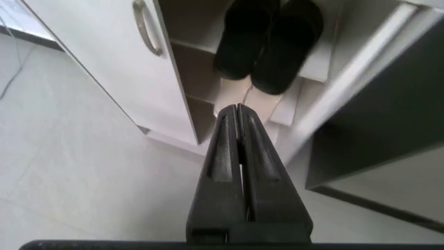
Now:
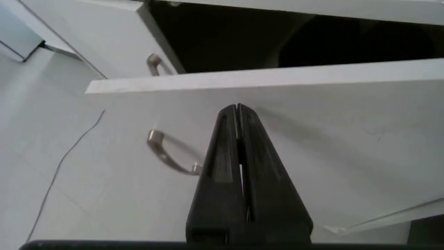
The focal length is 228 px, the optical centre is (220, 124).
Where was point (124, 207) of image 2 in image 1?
[54, 186]
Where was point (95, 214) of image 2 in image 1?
[15, 200]
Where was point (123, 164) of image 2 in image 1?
[46, 142]
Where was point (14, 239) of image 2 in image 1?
out of view
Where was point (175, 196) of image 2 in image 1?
[115, 167]
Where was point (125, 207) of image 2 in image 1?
[56, 186]
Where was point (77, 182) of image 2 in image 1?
out of view
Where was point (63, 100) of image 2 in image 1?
out of view
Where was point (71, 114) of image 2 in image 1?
out of view
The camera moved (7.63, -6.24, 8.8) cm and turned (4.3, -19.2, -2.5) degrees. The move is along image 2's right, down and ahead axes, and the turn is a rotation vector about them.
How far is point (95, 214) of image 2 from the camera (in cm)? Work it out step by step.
Same point in image 1: (15, 200)
Lens distortion: small
With the camera's turn undone = (15, 200) rotated by (-4.3, 19.2, 2.5) degrees = (119, 196)
Disparity in x = 119 − 95 = 24 px
Pixels from centre = 119 − 220 = -101 px
Depth = (focal length × move right − pixels from centre × move ahead) ÷ disparity = (228 × 7.63 − (-101) × 8.8) ÷ 24 = (1739.64 − (-888.8)) ÷ 24 = 2628.44 ÷ 24 = 109.5 cm
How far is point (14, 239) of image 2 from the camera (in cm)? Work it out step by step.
Same point in image 1: out of view, so can't triangulate
Depth ≈ 120.9 cm
